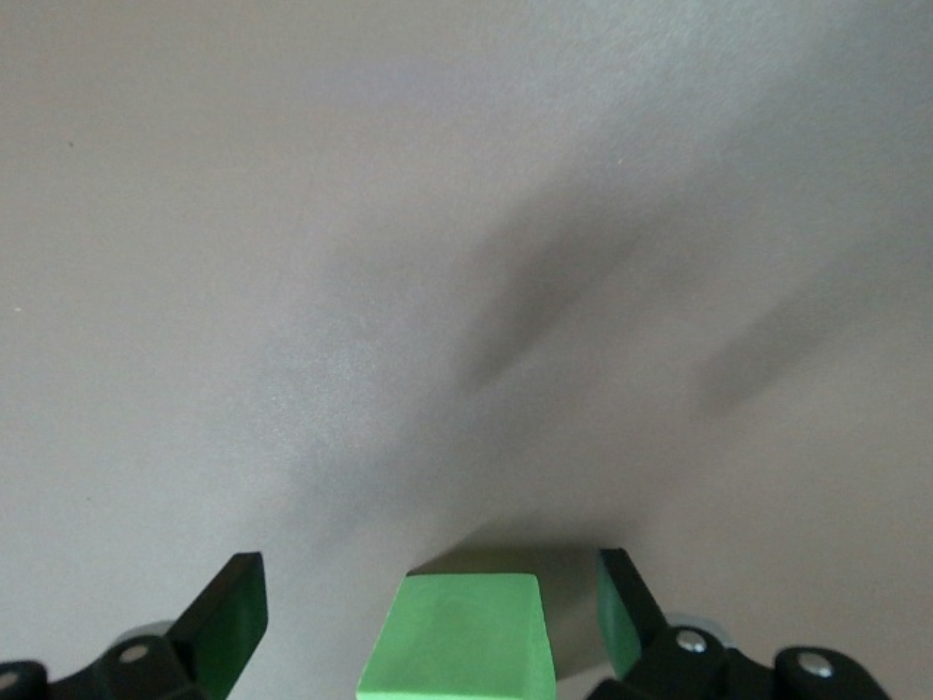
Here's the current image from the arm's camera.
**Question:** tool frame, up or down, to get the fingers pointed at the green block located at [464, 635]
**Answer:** down

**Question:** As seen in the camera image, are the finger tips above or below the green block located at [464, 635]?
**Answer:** above

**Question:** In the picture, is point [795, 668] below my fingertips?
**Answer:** yes

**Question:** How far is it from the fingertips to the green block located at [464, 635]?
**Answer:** ~70 millimeters

